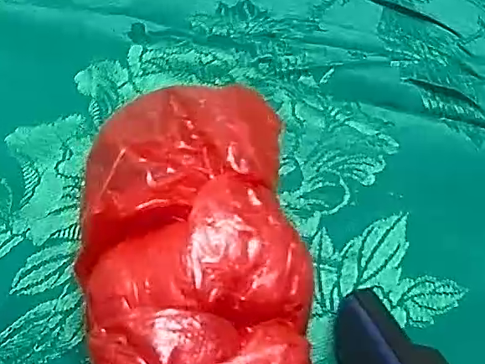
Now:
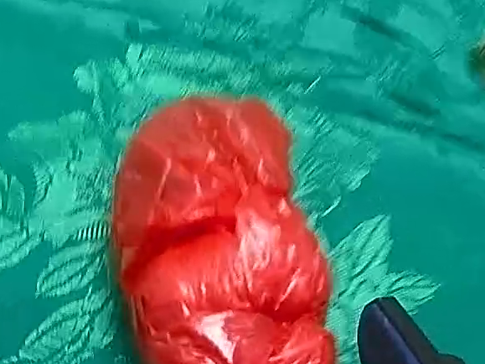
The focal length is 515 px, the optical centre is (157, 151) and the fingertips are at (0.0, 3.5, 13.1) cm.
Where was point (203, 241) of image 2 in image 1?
[157, 234]
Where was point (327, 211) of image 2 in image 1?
[334, 210]
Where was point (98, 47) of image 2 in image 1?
[102, 51]
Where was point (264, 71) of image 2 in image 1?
[272, 64]
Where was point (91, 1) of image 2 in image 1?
[101, 7]
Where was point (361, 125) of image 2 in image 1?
[380, 115]
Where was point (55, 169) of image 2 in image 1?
[44, 170]
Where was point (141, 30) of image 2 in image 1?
[146, 32]
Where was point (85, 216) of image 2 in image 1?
[68, 216]
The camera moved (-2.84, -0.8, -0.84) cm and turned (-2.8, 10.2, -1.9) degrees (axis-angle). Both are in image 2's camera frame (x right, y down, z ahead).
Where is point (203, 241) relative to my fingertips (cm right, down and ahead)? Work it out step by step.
Match in image 1: (157, 234)
Lens distortion: small
Without the rotation = (157, 234) rotated by (2.8, -10.2, 1.9) degrees = (62, 208)
Parallax in x = 62 − 203 = -141 px
Pixels from centre = 62 − 157 = -95 px
Depth = (focal length × move right − pixels from centre × move ahead) / parallax = (515 × (-2.84) − (-95) × (-0.84)) / (-141) = (-1462.6 − 79.8) / (-141) = -1542.4 / (-141) = 10.9 cm
Right of the camera = (x − centre x) × depth / focal length = (203 − 157) × 10.9 / 515 = 1.0 cm
Down from the camera = (y − centre y) × depth / focal length = (241 − 151) × 10.9 / 515 = 1.9 cm
From the fingertips = (right, down, depth) − fingertips = (1.0, 1.9, 10.9) − (0.0, 3.5, 13.1) = (1.0, -1.6, -2.2) cm
Between the fingers? no
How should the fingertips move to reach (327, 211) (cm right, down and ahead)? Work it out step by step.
Match in image 1: (334, 210)
Lens distortion: small
Without the rotation = (334, 210) rotated by (2.8, -10.2, 1.9) degrees = (234, 187)
Parallax in x = 234 − 327 = -93 px
Pixels from centre = 234 − 157 = 77 px
Depth = (focal length × move right − pixels from centre × move ahead) / parallax = (515 × (-2.84) − 77 × (-0.84)) / (-93) = (-1462.6 − (-64.68)) / (-93) = -1397.92 / (-93) = 15.0 cm
Right of the camera ≈ 5.2 cm
Down from the camera ≈ 1.9 cm
From the fingertips = (right, down, depth) − fingertips = (5.2, 1.9, 15.0) − (0.0, 3.5, 13.1) = (5.2, -1.6, 1.9) cm
Between the fingers? no
